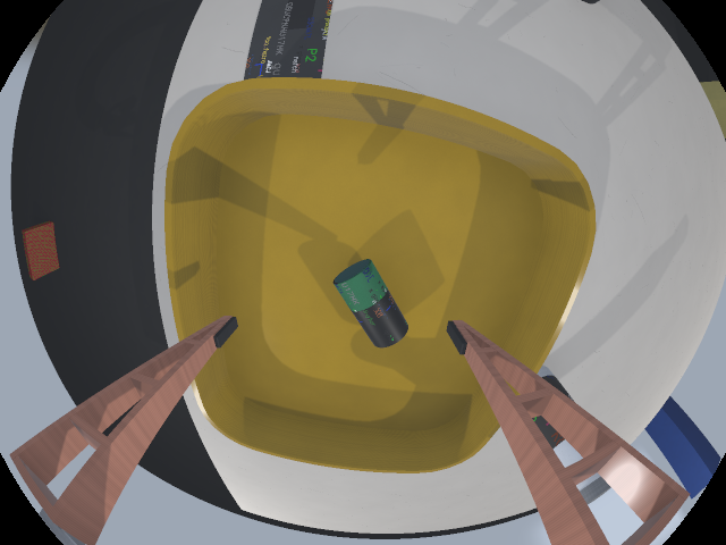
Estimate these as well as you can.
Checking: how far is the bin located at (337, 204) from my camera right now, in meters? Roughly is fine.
0.15 meters

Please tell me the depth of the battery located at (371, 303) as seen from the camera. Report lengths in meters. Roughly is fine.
0.14 meters

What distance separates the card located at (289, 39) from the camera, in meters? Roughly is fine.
0.11 meters

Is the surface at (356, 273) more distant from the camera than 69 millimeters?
Yes

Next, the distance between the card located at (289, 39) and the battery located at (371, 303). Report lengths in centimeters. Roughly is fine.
18 centimeters

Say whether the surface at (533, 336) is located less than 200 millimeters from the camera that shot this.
Yes

